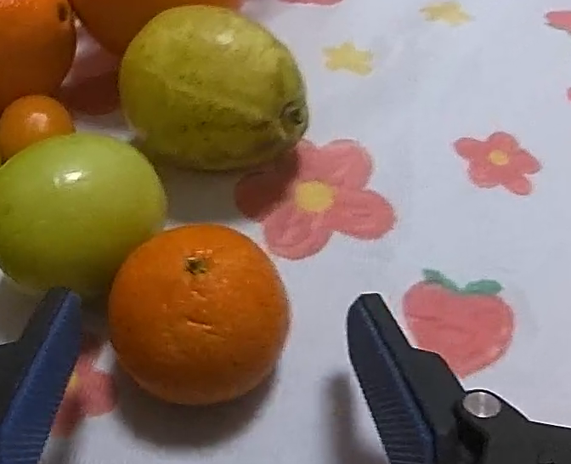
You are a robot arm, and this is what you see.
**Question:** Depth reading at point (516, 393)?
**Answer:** Approx. 13.4 cm

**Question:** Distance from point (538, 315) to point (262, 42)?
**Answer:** Approx. 12.3 cm

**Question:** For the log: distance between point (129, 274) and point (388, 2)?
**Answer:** Approx. 23.0 cm

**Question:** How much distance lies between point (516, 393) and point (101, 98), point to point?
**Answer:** Approx. 20.6 cm

